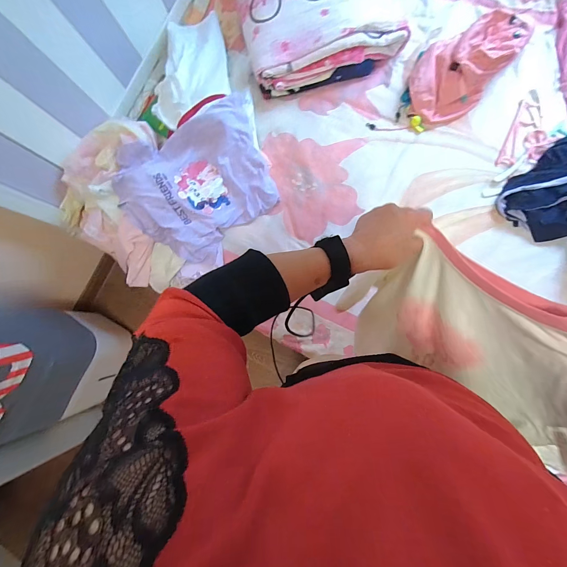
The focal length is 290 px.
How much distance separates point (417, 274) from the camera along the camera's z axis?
423 mm

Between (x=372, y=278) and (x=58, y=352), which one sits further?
(x=58, y=352)

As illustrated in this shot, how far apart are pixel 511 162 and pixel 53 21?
4.487ft

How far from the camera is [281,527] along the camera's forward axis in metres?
0.127

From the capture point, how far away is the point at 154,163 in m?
0.902

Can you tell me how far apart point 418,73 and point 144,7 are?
94.3cm

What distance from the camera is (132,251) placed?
958 mm

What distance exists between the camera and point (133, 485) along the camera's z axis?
13.1cm

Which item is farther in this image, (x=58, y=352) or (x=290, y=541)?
(x=58, y=352)

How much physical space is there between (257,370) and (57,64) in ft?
4.019

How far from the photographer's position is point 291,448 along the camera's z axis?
163 millimetres

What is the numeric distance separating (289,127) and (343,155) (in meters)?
0.221

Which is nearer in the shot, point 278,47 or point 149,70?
point 278,47

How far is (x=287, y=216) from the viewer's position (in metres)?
0.957

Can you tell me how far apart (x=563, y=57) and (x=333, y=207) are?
0.867 m

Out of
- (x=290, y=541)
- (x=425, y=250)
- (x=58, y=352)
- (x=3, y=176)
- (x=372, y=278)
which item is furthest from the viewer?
(x=58, y=352)

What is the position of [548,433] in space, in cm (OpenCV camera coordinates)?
(37.3, 21.1, 40.2)

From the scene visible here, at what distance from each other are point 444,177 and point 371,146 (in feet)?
0.823

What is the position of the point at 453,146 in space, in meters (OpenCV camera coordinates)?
(0.541, -0.437, 0.911)

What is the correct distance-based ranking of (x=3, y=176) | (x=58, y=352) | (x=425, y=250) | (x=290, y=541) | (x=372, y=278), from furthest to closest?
1. (x=58, y=352)
2. (x=3, y=176)
3. (x=372, y=278)
4. (x=425, y=250)
5. (x=290, y=541)

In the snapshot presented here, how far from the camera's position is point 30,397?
0.899m

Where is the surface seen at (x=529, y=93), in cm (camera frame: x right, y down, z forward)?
(77.1, -59.7, 89.6)

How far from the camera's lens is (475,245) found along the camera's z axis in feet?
2.862
